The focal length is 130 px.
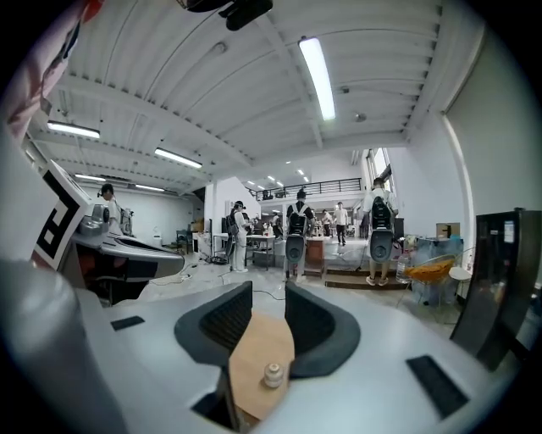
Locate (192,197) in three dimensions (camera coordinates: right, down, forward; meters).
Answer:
(-3.528, -0.859, 5.022)

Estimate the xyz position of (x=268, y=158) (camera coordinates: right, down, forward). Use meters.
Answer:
(-0.129, -1.424, 2.942)

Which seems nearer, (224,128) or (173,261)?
(173,261)

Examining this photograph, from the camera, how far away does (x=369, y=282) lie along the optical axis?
1.474m

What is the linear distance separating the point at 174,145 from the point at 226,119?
4.639 ft

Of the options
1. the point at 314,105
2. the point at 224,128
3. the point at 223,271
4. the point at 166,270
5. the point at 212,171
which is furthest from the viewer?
the point at 212,171

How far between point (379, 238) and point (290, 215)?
1.322 metres

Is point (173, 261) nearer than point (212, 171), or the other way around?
point (173, 261)

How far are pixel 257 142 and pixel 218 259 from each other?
114.22 inches

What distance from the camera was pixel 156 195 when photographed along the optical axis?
416.1 cm

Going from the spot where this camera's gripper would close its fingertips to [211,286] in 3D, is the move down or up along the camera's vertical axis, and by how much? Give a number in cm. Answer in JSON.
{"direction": "down", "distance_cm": 103.0}

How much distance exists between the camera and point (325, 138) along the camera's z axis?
7.459 ft

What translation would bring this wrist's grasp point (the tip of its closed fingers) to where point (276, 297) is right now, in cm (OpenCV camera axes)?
(4.9, 102.7, 146.6)

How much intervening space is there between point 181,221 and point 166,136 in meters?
4.105

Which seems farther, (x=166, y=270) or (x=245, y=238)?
(x=245, y=238)

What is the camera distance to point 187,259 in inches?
122.74

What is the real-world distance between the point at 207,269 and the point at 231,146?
274.7 centimetres

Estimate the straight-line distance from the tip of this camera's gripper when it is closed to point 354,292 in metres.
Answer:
2.033

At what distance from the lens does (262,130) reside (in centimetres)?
210.0

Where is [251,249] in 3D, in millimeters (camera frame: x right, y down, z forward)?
(-521, 782, 3037)

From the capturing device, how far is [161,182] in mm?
3779

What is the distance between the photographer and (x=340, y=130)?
198.3 cm

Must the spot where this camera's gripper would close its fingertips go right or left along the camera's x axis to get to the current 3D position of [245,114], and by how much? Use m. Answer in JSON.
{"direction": "left", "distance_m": 0.438}

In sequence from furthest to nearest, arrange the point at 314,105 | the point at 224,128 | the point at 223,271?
1. the point at 223,271
2. the point at 224,128
3. the point at 314,105

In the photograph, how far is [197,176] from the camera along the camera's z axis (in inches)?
141.18

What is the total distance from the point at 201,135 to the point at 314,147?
2.240m

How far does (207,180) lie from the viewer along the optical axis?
386.0cm
